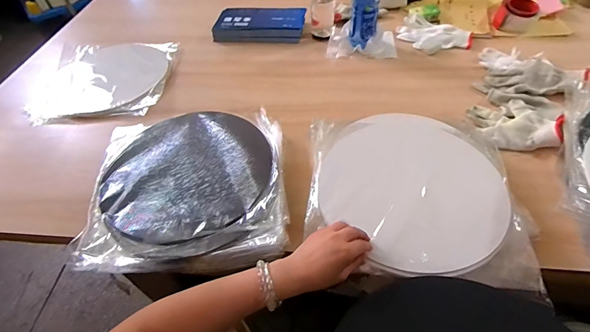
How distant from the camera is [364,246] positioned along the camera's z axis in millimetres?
456

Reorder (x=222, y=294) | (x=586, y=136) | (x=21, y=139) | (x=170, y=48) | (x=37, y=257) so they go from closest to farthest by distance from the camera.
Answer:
(x=222, y=294) → (x=586, y=136) → (x=21, y=139) → (x=170, y=48) → (x=37, y=257)

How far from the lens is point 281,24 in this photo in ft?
3.156

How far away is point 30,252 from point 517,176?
5.690ft

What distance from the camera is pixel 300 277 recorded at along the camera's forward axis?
427 millimetres

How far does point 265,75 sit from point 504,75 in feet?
1.883

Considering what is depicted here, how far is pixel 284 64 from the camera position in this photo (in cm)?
91.1

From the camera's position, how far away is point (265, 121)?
2.272ft

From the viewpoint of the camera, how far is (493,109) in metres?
0.717

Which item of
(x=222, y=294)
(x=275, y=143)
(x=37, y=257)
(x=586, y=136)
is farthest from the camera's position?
(x=37, y=257)

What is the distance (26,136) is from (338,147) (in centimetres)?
71.2

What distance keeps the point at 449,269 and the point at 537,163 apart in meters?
0.330

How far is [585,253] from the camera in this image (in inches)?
19.94

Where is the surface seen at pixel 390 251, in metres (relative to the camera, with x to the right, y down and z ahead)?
(0.138, 0.124, 0.488)

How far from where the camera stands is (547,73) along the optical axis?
740 mm

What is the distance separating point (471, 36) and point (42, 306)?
1724mm

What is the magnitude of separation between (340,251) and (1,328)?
1.462 m

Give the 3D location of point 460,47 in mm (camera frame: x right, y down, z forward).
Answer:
(432, -310, 880)

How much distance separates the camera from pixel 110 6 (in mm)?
1183

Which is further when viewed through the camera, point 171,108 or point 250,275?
point 171,108

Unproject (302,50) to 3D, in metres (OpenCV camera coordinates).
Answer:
(0.021, -0.322, 0.945)

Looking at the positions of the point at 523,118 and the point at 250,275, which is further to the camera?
the point at 523,118

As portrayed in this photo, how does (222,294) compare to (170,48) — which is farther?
(170,48)
